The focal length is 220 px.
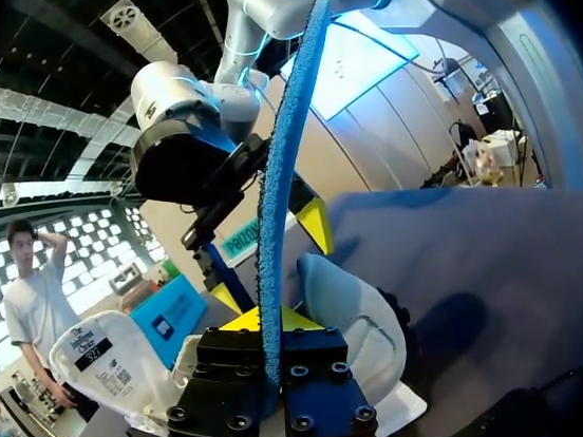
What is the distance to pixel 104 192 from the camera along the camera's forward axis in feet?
18.838

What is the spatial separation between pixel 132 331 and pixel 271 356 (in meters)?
0.122

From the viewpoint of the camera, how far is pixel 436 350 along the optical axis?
0.119 metres

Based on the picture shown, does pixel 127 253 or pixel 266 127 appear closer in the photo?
pixel 266 127

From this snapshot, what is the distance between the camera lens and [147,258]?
5693 millimetres

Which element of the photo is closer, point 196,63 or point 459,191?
point 459,191

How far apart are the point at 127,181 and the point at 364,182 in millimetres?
7549

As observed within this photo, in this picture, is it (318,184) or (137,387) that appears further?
(318,184)

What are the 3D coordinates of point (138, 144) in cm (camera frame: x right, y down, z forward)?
(-11.2, -5.6, 13.1)

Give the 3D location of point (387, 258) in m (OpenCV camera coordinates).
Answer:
(0.135, 0.055, 0.291)

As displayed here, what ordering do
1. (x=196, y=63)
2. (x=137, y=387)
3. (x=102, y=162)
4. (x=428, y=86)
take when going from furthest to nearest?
1. (x=102, y=162)
2. (x=196, y=63)
3. (x=428, y=86)
4. (x=137, y=387)

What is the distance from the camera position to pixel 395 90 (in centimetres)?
197.2

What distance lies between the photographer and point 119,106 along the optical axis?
377.5 cm

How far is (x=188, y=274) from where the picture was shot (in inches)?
96.72

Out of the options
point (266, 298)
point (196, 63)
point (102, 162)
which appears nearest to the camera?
point (266, 298)

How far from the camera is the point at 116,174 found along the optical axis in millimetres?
5680

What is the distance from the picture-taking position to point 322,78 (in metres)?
1.614

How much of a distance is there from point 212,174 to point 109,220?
26.368 ft

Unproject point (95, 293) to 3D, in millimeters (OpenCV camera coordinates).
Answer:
(-5414, 2124, 4162)

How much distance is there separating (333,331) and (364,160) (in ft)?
7.162

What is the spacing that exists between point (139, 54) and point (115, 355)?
560.9 centimetres

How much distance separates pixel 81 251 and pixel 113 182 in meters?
2.685

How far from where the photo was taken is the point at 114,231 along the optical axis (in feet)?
18.239
